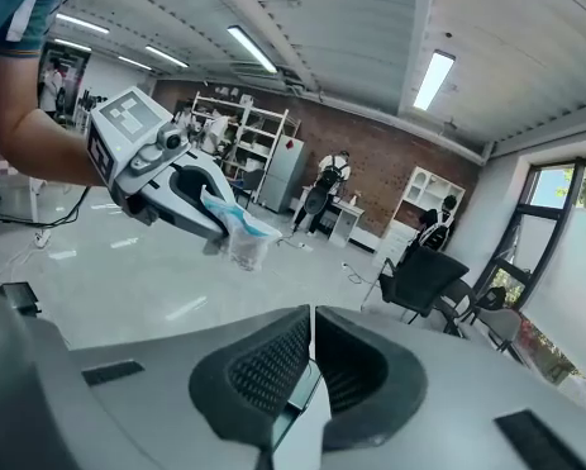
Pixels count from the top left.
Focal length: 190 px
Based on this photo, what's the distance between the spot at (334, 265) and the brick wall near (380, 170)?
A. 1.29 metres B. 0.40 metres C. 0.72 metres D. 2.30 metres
D
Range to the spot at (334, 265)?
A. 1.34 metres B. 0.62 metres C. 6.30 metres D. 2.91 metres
D
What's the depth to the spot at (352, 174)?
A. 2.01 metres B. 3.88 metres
B
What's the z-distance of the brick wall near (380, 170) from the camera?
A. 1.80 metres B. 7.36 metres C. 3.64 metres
C
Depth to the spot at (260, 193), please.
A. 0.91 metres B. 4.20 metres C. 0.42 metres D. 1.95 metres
B
